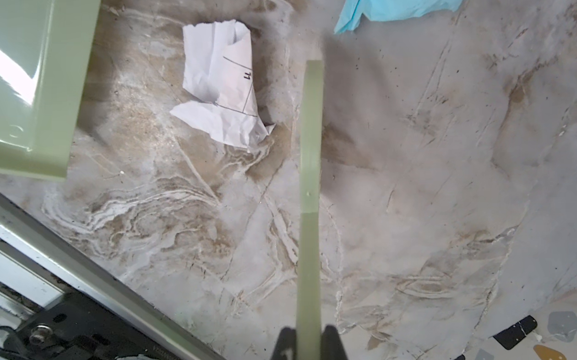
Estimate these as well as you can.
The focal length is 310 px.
Pixel (203, 282) is less than 62 cm from camera, true? Return JSON.
Answer: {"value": true}
I want to know how far the white scrap @ (223, 85) is from pixel (192, 299). Use centimetres. Return JSON.
Answer: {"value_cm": 17.2}
Where along the depth axis is the white scrap @ (223, 85), counting from the camera? Use centimetres. Return JSON.
Answer: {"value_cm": 18.8}
So how far away from us is pixel (537, 338) in this picture? Use centimetres. Return JSON.
Answer: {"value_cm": 38.4}
